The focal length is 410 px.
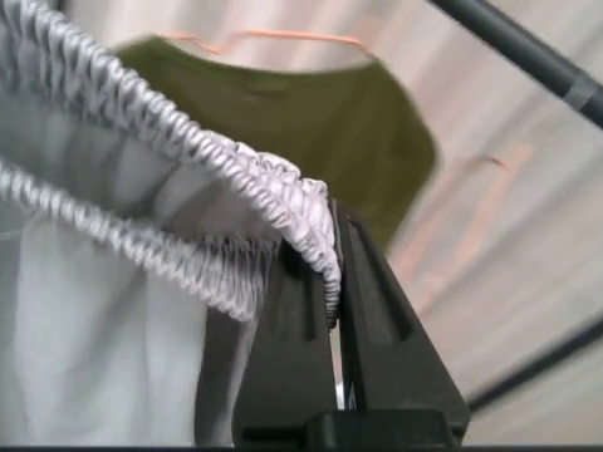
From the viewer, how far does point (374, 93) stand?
426 millimetres

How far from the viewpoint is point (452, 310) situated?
1.10 meters

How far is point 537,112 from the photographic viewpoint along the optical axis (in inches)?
32.78

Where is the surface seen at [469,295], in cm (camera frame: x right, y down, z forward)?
(43.1, 17.9, 106.1)

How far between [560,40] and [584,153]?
22.7 centimetres

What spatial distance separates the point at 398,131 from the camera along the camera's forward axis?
0.47 meters

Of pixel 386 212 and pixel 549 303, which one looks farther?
pixel 549 303

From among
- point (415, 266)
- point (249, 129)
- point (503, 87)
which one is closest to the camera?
point (249, 129)

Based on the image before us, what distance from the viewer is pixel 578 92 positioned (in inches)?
15.17

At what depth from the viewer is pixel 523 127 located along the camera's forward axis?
0.85 m

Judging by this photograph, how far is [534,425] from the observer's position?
1.11m

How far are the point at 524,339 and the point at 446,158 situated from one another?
51.1 centimetres

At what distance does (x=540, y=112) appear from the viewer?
83.0 centimetres

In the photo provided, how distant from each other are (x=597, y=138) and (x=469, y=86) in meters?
0.27

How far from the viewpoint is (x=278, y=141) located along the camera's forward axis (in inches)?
16.84

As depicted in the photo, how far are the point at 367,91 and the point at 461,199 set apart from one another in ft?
2.10

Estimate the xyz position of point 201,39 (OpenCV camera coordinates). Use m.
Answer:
(-0.266, -0.497, 1.069)

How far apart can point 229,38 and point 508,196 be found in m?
0.78

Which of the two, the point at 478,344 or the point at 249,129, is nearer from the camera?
the point at 249,129

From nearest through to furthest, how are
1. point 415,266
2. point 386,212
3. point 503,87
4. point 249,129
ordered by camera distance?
point 249,129 < point 386,212 < point 503,87 < point 415,266

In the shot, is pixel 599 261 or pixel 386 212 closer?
pixel 386 212

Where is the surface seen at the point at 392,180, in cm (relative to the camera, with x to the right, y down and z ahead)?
(11.5, -5.9, 52.3)

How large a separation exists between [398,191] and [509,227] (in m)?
0.55
